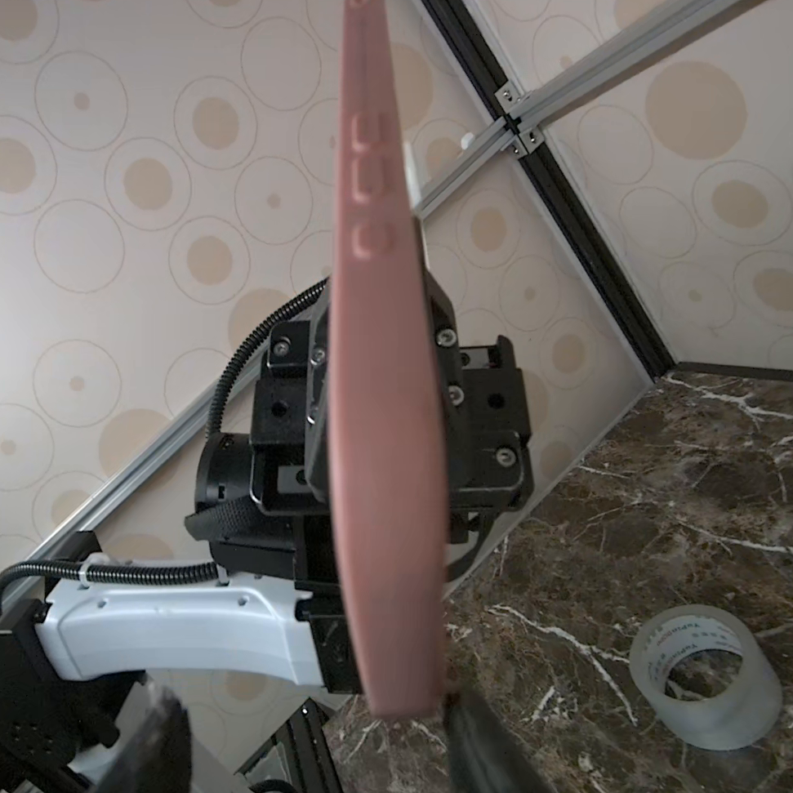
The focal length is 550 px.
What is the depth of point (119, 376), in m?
0.71
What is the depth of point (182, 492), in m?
0.74
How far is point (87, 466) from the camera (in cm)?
71.1
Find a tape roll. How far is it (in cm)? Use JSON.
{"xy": [723, 720], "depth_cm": 42.4}
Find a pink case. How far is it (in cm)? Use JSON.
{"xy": [386, 407], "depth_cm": 5.5}
